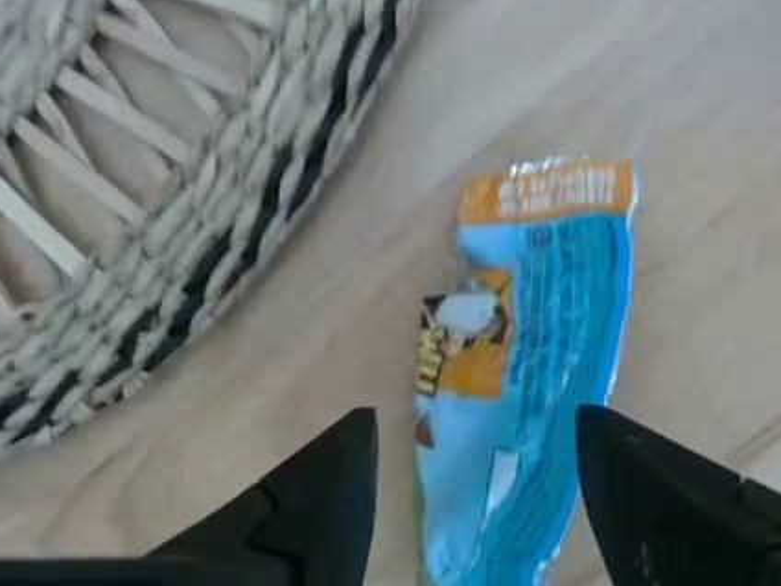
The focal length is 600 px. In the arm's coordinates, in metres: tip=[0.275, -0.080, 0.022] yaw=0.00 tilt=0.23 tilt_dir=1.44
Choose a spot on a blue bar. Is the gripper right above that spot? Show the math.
Blue bar: at (529, 351)
Going straight down, the gripper lands at: (461, 397)
Gap right in the picture ≈ 0.014 m
Gap up in the picture ≈ 0.011 m
Picture right, in the arm's axes = (cos(yaw), sin(yaw)) = (cos(0.00), sin(0.00)) = (1.000, 0.000)
Picture up, in the arm's axes = (-sin(yaw), cos(yaw)) = (0.000, 1.000)
Move = gap right × picture right + gap up × picture up = 0.014 × (1.000, 0.000) + 0.011 × (0.000, 1.000) = (0.014, 0.011) m
Goal = tip + move = (0.275, -0.080) + (0.014, 0.011) = (0.289, -0.069) m
Length of the move = √(0.014² + 0.011²) = 0.018 m
Lined up (within 0.02 m)? 0.018 < 0.02, so yes
